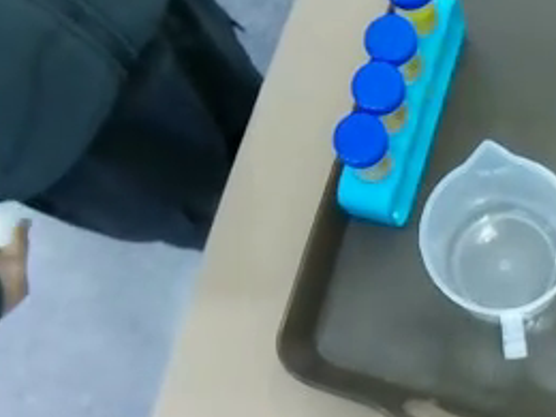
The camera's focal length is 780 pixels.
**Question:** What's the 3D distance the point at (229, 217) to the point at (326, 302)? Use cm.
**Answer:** 11 centimeters

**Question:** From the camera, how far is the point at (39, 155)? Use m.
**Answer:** 0.66 meters

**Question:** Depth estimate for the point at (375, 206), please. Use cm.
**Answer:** 53 centimeters

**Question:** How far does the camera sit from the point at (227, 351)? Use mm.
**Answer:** 597 millimeters

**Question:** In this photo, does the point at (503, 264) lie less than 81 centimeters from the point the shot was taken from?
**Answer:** yes

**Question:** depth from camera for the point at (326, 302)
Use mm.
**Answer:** 580 millimeters

